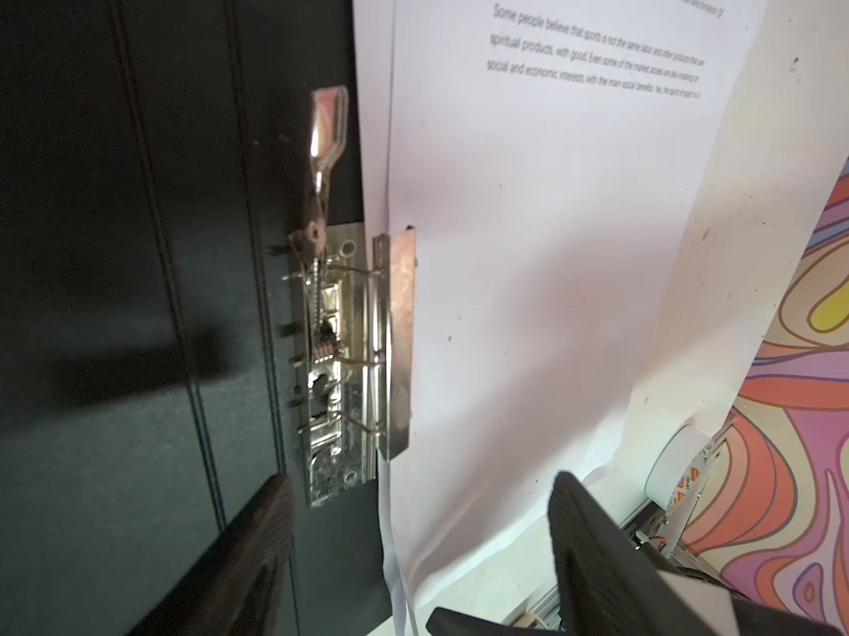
For the folder located at 58,235 to end up at the clip located at 353,344, does it shift right or left?
=> Right
Does the clip located at 353,344 need to move down or up in the image so that it reaches the folder located at 58,235?
=> Up
Look at the folder located at 58,235. Is the clip located at 353,344 farther from the camera than that, or closer?
=> Farther
